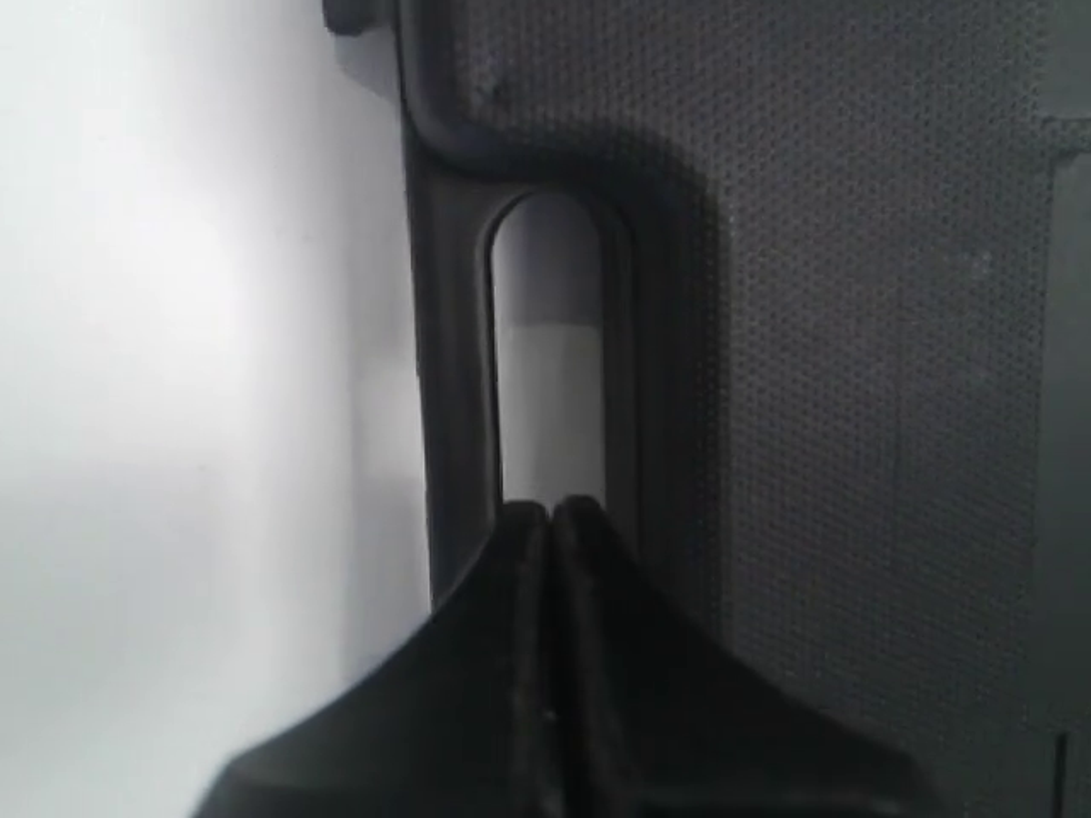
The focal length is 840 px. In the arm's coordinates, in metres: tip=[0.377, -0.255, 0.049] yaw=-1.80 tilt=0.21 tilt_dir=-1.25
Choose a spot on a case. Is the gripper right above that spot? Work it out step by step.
Case: pixel (853, 341)
Going straight down, the gripper lands at: (511, 484)
Error right in the image ≈ 0.057 m
Error up in the image ≈ 0.030 m
Image right, in the arm's axes = (cos(yaw), sin(yaw)) = (cos(-1.80), sin(-1.80)) = (-0.227, -0.974)
Image up, in the arm's axes = (-sin(yaw), cos(yaw)) = (0.974, -0.227)
Move = error right × image right + error up × image up = 0.057 × (-0.227, -0.974) + 0.030 × (0.974, -0.227) = (0.016, -0.062) m
Target = tip + move = (0.377, -0.255) + (0.016, -0.062) = (0.393, -0.317) m
Length of the move = √(0.016² + (-0.062)²) = 0.064 m
Lined up (within 0.02 m)? 0.064 ≥ 0.02, so no
